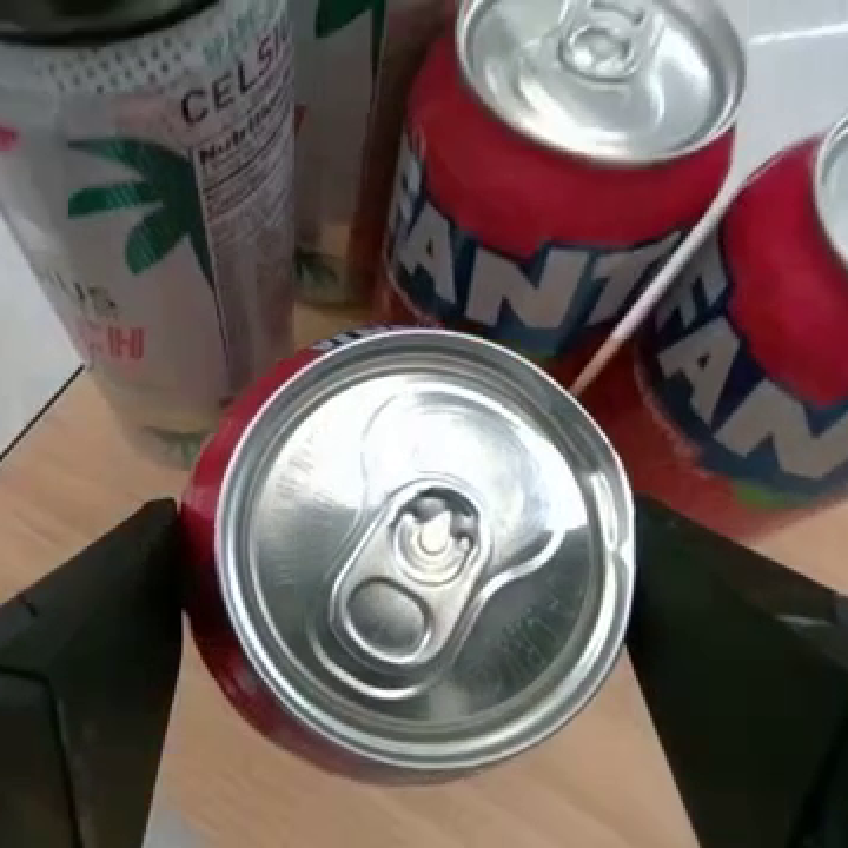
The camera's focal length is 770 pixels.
In this photo, which way should my eyes move to go from the pale tall can at pixel (133, 189) to the red can at pixel (403, 547), right or left? Answer: Right.
When a scanner sweeps this picture from top to bottom, does it reach the red can at pixel (403, 547) earlier than the pale tall can at pixel (133, 189)? Answer: No.
Would the NumPy slice img[:, img.shape[1] // 2:] include the pale tall can at pixel (133, 189)? Answer: No.
